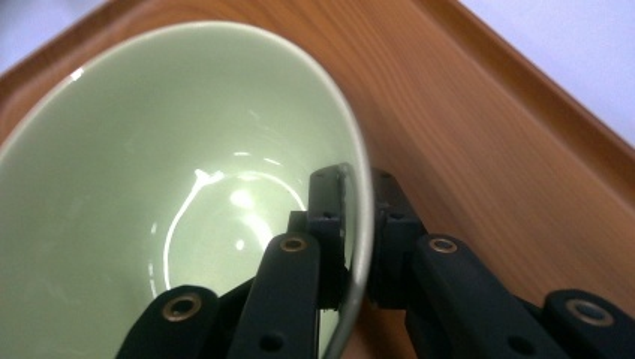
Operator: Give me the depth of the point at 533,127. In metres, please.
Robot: 0.127 metres
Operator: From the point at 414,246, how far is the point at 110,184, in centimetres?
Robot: 14.6 centimetres
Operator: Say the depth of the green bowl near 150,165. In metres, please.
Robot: 0.164 metres
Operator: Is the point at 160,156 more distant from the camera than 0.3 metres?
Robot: no
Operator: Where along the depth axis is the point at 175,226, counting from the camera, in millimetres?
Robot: 168 millimetres
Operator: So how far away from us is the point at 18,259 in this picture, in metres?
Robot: 0.113 metres
